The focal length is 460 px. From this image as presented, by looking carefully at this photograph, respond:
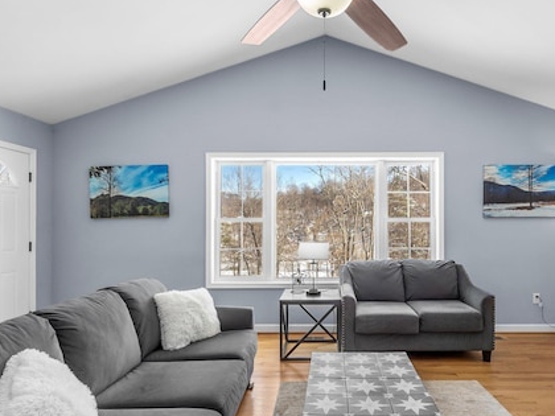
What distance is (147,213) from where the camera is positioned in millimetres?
5237

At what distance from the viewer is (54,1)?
3.31 m

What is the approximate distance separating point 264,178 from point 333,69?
1.45 metres

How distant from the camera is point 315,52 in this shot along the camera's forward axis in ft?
16.9

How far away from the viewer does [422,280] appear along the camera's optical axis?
177 inches

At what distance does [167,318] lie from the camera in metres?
3.05

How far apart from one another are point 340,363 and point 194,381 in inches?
34.4

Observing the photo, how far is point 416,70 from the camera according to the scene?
5030 mm

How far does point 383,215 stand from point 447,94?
153 centimetres

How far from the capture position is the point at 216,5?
12.6ft

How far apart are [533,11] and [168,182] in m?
3.84

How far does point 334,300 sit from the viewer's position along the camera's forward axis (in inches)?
157

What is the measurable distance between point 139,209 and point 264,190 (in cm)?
139

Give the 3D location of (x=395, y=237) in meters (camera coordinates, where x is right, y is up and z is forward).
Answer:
(1.37, -0.34, 5.14)

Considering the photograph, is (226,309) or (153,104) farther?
(153,104)

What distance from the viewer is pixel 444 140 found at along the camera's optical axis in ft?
16.3

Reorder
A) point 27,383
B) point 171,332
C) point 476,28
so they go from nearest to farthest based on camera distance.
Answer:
1. point 27,383
2. point 171,332
3. point 476,28

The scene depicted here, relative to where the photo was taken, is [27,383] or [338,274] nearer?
[27,383]

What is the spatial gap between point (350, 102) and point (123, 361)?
3.66m

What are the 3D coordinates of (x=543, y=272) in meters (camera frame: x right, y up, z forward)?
(2.96, -0.72, 4.76)

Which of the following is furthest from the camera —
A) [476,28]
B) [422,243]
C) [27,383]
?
[422,243]

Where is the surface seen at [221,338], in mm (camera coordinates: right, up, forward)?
(-378, -906, 3184)

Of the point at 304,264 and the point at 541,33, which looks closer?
the point at 541,33
